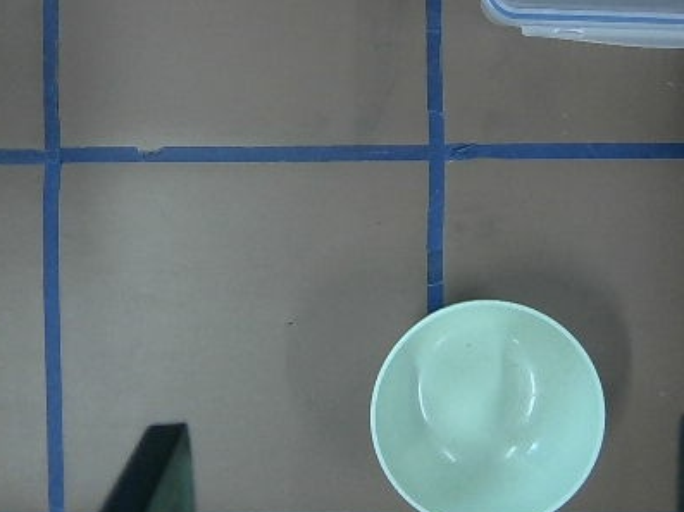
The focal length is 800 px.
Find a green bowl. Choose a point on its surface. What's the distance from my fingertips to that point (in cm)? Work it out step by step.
Where the fingertips would meet: pixel (429, 436), depth ≈ 16.0 cm
Green bowl: pixel (488, 399), depth ≈ 50.4 cm
Ahead = object depth - fingertip depth = 50.4 - 16.0 = 34.4 cm
Right of the fingertips ≈ 6.2 cm
Down from the fingertips ≈ 10.0 cm
Straight-line distance = sqrt(ahead^2 + right^2 + down^2) = sqrt(34.4^2 + 6.2^2 + 10.0^2) = 36.4 cm
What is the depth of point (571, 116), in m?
0.505
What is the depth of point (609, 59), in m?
0.503
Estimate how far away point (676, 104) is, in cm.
50.3
